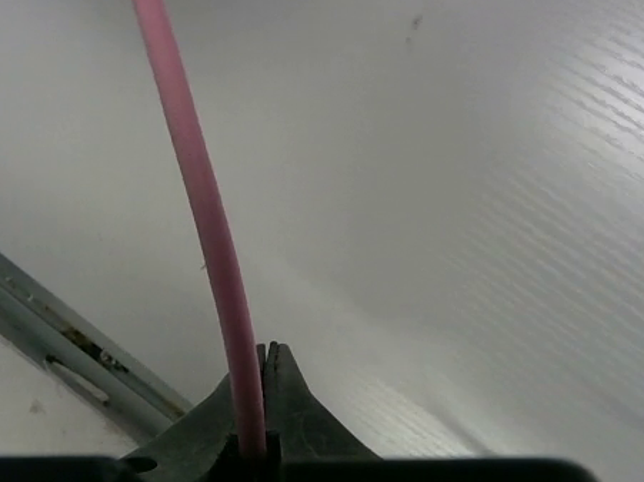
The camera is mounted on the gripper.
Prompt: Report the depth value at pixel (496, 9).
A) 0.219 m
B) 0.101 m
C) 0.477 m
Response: A) 0.219 m

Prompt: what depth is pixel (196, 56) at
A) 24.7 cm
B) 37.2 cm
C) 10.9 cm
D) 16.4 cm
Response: A) 24.7 cm

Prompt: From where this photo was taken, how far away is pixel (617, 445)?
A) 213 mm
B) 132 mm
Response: A) 213 mm

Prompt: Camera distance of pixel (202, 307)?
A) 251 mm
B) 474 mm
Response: A) 251 mm

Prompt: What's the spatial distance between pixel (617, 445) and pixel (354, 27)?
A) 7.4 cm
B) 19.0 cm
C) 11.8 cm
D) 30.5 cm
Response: B) 19.0 cm

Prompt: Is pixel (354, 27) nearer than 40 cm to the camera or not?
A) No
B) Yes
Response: B) Yes

